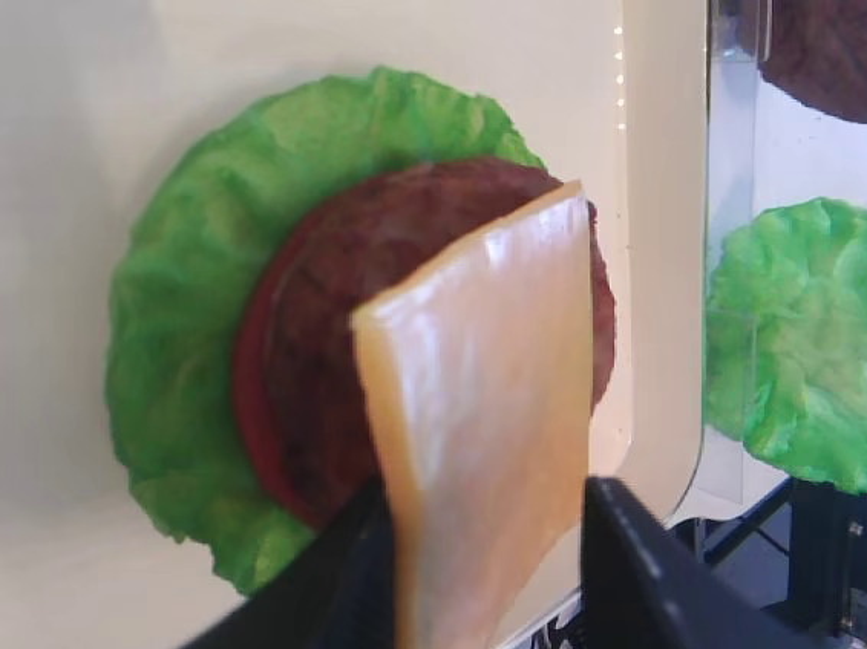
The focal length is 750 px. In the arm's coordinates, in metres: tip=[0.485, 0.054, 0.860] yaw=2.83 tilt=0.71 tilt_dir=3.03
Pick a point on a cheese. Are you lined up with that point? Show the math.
Cheese: pixel (475, 351)
Spot straight below the gripper: (492, 503)
Error right in the picture: about -0.003 m
Error up in the picture: about 0.026 m
Picture right, in the arm's axes = (cos(yaw), sin(yaw)) = (cos(2.83), sin(2.83)) = (-0.952, 0.307)
Picture up, in the arm's axes = (-sin(yaw), cos(yaw)) = (-0.307, -0.952)
Move = error right * picture right + error up * picture up = -0.003 * (-0.952, 0.307) + 0.026 * (-0.307, -0.952) = (-0.005, -0.026) m
Target = tip + move = (0.485, 0.054) + (-0.005, -0.026) = (0.480, 0.028) m
Length of the move = sqrt((-0.005)^2 + (-0.026)^2) = 0.026 m
Lined up (within 0.02 m)? 0.026 >= 0.02, so no
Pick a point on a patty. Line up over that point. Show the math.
Patty: pixel (372, 233)
Spot straight below the gripper: (492, 503)
Error right in the picture: about 0.001 m
Error up in the picture: about 0.041 m
Picture right, in the arm's axes = (cos(yaw), sin(yaw)) = (cos(2.83), sin(2.83)) = (-0.952, 0.307)
Picture up, in the arm's axes = (-sin(yaw), cos(yaw)) = (-0.307, -0.952)
Move = error right * picture right + error up * picture up = 0.001 * (-0.952, 0.307) + 0.041 * (-0.307, -0.952) = (-0.014, -0.039) m
Target = tip + move = (0.485, 0.054) + (-0.014, -0.039) = (0.471, 0.015) m
Length of the move = sqrt((-0.014)^2 + (-0.039)^2) = 0.041 m
Lined up before moving (within 0.02 m)? 0.041 >= 0.02, so no
